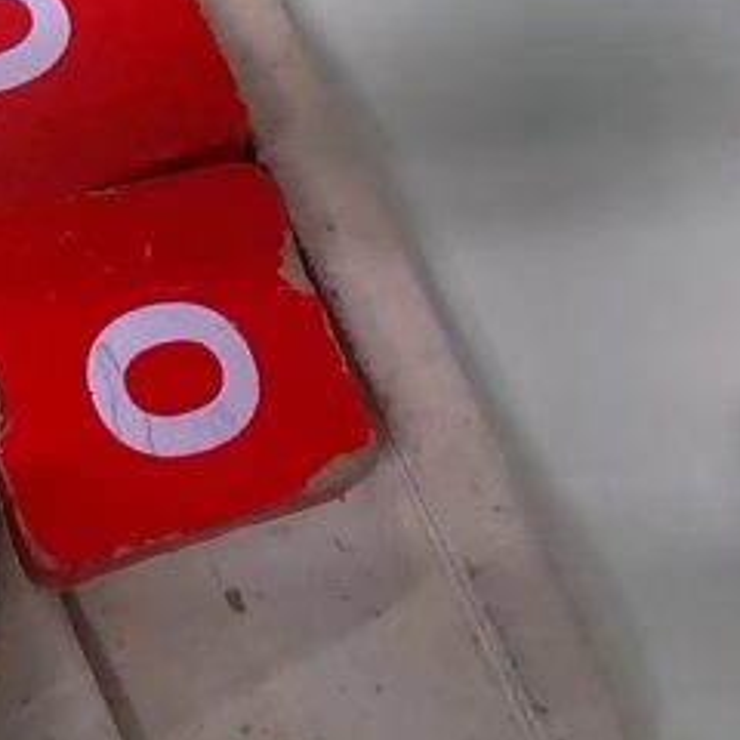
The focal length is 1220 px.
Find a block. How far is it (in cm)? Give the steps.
Position in the image: (158, 380)
Endpoints: (99, 195), (211, 534)
Size in pixels = √((211 - 99)² + (534 - 195)²) = 357 px
Actual size ≈ 3.2 cm
Depth = focal length × actual size / size in pixels = 1220 × 3.2 / 357 = 10.9 cm
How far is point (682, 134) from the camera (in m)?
0.143
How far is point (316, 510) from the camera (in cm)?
11.9
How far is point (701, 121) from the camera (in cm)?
14.4
